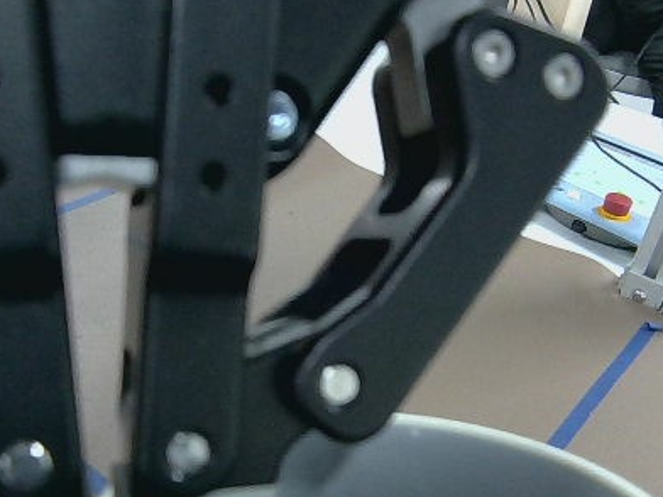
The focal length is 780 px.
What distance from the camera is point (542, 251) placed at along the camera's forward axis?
0.633m

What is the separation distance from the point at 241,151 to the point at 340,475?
0.083m

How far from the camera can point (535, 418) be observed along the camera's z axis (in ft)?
1.526

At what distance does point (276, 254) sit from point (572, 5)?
2.650 ft

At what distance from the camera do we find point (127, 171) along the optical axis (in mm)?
89

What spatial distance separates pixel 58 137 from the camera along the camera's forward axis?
0.086 m

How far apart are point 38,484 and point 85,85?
46mm

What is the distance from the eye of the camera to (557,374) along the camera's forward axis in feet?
1.651

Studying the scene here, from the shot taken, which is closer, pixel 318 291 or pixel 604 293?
pixel 318 291

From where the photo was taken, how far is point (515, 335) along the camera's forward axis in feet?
1.750

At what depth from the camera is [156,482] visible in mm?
92

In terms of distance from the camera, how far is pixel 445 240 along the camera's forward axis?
10.0 cm

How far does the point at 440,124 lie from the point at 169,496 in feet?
0.192

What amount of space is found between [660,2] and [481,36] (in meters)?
1.569

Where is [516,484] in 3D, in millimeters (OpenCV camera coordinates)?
(34, 43, 141)

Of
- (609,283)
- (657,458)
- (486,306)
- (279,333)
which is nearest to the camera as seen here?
(279,333)

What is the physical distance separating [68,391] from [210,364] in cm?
1.6

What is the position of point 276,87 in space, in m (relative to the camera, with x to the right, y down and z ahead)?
(-0.006, -0.019, 0.092)

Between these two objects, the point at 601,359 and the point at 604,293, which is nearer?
the point at 601,359

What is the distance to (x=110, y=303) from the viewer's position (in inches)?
20.26

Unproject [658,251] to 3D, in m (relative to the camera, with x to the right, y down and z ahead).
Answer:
(0.230, 0.002, 0.555)

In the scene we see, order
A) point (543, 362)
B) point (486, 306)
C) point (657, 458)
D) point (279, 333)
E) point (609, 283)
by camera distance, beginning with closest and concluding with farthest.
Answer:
point (279, 333) < point (657, 458) < point (543, 362) < point (486, 306) < point (609, 283)
